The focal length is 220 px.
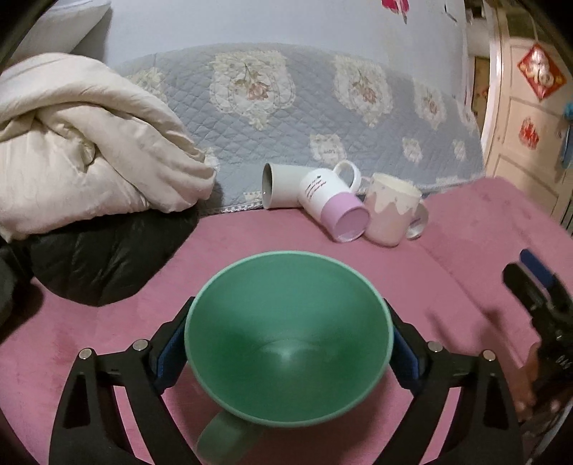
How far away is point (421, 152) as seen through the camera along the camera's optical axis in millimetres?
552

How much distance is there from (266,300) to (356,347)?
5.9 centimetres

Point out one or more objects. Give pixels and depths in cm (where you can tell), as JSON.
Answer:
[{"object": "cream cabinet", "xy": [529, 143]}, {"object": "green mug", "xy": [286, 343], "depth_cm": 14.0}]

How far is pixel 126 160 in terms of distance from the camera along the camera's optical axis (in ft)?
0.62

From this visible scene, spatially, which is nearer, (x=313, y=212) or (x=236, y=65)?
(x=313, y=212)

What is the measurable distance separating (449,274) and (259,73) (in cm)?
54.2

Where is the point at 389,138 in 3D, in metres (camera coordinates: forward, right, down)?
(0.515, 0.287, -0.278)

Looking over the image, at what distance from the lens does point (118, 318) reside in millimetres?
168

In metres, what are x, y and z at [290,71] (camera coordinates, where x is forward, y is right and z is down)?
(0.400, 0.012, -0.387)

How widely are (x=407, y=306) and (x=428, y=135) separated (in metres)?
0.62

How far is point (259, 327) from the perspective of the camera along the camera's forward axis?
13.2cm

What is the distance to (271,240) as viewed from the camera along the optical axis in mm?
299

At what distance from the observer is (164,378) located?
61mm

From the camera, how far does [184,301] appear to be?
0.20 metres

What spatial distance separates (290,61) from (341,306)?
1.732ft

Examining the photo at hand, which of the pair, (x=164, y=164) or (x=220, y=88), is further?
(x=220, y=88)

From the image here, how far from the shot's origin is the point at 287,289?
128mm

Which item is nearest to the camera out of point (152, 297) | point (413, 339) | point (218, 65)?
point (413, 339)
